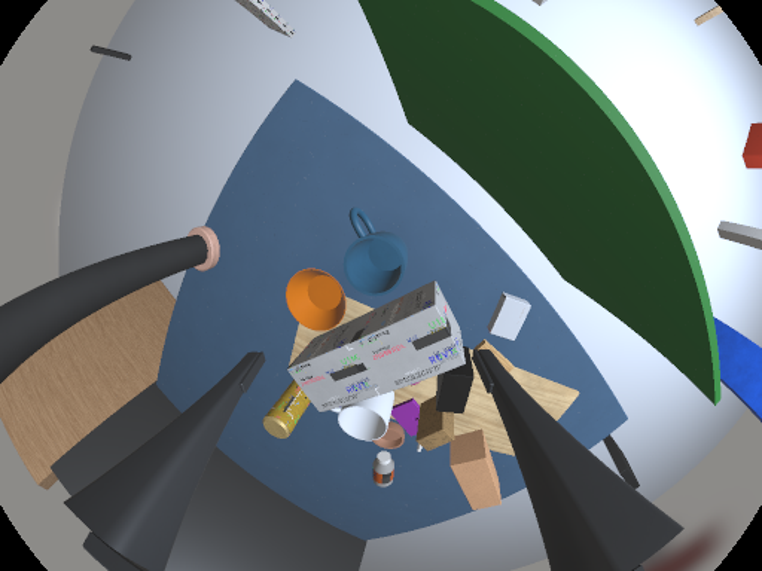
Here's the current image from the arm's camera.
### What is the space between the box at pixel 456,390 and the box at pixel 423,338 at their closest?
About 0.015 metres.

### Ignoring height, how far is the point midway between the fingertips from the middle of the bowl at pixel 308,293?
About 0.168 metres.

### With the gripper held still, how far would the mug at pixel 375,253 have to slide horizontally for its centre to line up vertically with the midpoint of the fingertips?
About 0.045 metres.

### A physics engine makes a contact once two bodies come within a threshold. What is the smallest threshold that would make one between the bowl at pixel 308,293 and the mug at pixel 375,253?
About 0.039 metres.

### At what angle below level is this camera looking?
About 70°.

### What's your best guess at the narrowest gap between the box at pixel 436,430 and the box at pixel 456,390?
About 0.026 metres.

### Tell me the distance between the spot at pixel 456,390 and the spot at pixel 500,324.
About 0.119 metres.

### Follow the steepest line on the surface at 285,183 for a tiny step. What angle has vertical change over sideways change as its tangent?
About 0°.

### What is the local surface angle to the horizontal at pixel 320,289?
About 0°.

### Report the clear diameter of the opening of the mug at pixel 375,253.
About 0.066 metres.

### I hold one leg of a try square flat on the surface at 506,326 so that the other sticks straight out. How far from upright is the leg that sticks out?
About 0°.

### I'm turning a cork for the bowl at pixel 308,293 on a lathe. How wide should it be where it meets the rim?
About 0.099 metres.

